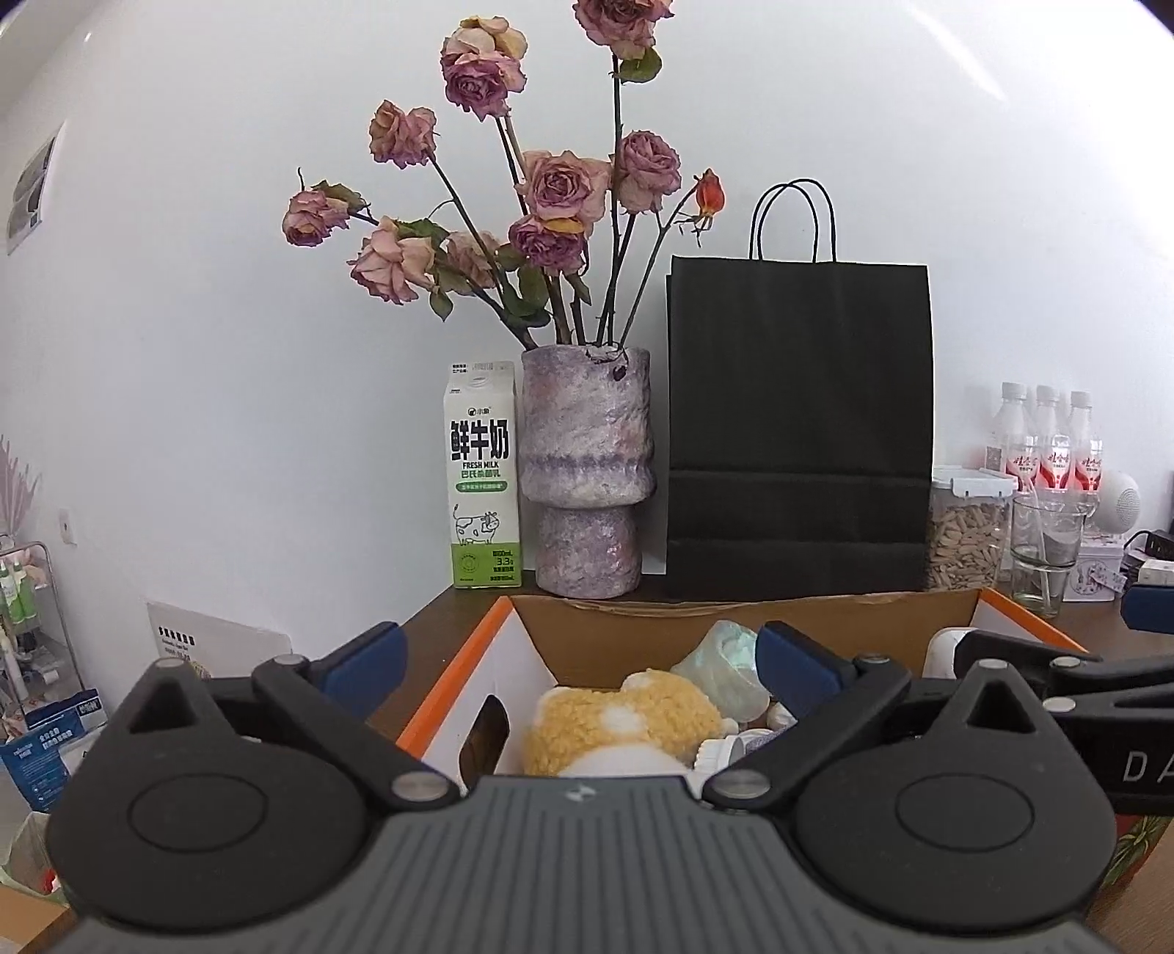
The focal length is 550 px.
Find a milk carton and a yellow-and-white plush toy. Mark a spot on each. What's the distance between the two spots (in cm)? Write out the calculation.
Milk carton: pixel (478, 398), depth ≈ 53.5 cm
Yellow-and-white plush toy: pixel (658, 713), depth ≈ 23.4 cm
Difference in the image plane ≈ 23.7 cm
Depth difference = 53.5 - 23.4 = 30.1 cm
Total distance = √(difference in the image plane² + depth difference²) = √(23.7² + 30.1²) = 38.3 cm
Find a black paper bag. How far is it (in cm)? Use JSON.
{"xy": [800, 369], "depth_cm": 46.2}
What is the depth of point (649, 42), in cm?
29.8
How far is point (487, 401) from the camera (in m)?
0.535
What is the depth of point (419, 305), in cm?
62.8
